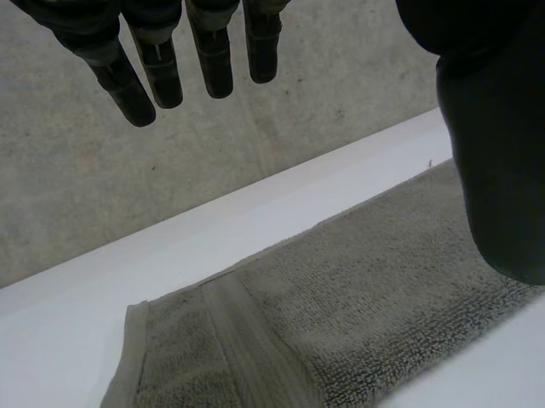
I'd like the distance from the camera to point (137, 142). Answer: It's about 60.2 centimeters away.
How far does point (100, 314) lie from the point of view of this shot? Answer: It's about 37.6 centimeters away.
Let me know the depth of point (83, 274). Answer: 50.6 centimeters.
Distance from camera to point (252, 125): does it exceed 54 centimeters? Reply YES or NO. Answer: YES
